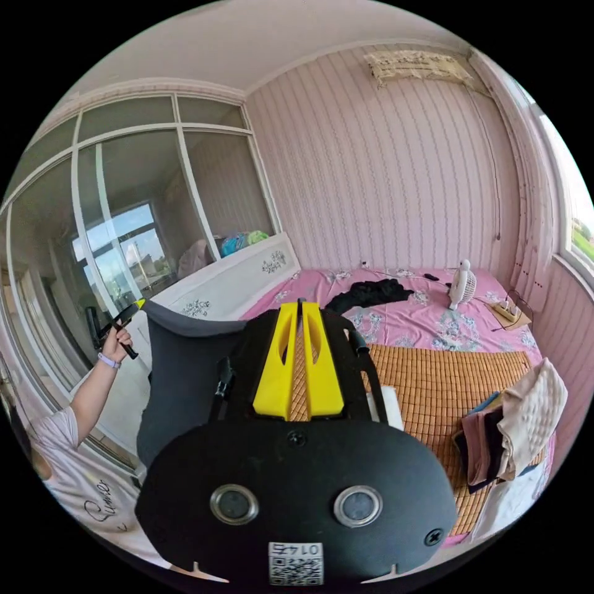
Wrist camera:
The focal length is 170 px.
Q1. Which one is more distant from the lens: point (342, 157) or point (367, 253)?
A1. point (367, 253)

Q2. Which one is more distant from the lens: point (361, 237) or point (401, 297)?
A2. point (361, 237)

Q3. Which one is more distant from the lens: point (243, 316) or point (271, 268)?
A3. point (271, 268)

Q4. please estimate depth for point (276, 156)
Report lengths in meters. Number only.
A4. 1.60

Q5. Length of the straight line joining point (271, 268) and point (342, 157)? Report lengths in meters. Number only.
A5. 1.42

